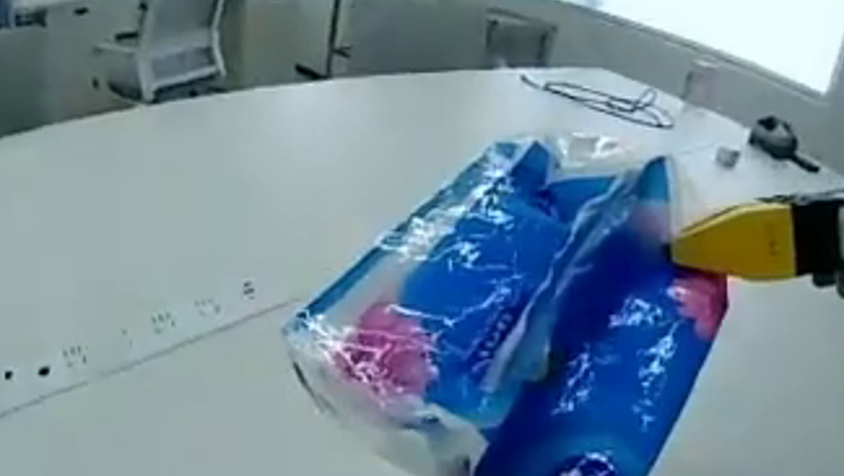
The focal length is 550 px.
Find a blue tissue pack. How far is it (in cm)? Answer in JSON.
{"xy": [518, 342], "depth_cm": 13.8}
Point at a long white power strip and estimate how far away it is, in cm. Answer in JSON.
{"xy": [74, 362], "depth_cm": 33.4}
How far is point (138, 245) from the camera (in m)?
0.477
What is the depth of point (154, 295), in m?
0.422
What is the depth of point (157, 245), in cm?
48.4
